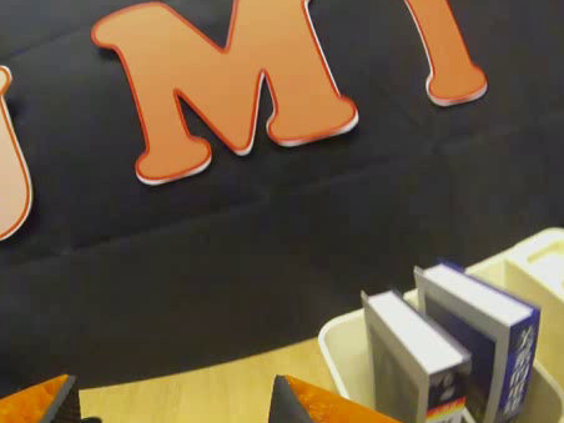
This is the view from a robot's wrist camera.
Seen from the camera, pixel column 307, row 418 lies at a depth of 11.4 cm.
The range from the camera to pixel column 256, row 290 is 64.5 cm.
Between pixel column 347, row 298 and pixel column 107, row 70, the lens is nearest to pixel column 107, row 70.
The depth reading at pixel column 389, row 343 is 29.7 cm.
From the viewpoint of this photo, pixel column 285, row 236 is 63.3 cm away.
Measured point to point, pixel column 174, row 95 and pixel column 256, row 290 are 37.6 cm apart.
